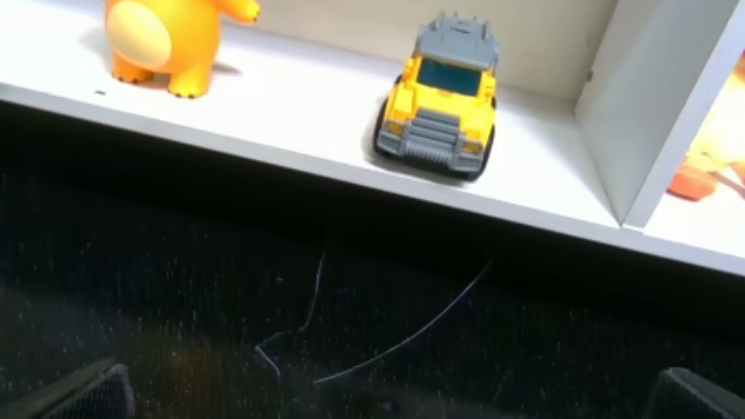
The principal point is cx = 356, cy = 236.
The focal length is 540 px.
1. Determine the vector, in cm, from the camera's origin to the yellow truck, with components along x right, y down, z forward.
(4.1, -6.2, 27.2)
2. so where's the yellow plush duck relative to the camera? x, y, z please, in cm, axes x right, y down, z forward.
(23.4, -6.5, 33.4)
